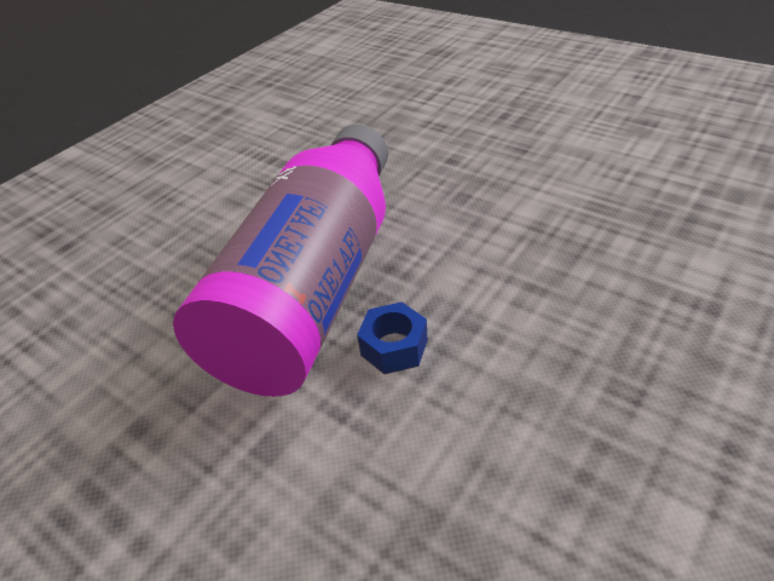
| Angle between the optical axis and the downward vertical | 46 degrees |
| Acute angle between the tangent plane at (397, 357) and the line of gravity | 0 degrees |
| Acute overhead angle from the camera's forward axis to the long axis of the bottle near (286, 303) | 22 degrees |
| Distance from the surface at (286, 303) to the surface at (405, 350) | 5.3 cm |
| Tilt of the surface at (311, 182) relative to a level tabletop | 9 degrees |
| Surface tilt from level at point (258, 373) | 90 degrees |
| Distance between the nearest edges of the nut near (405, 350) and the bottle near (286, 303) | 1.1 cm |
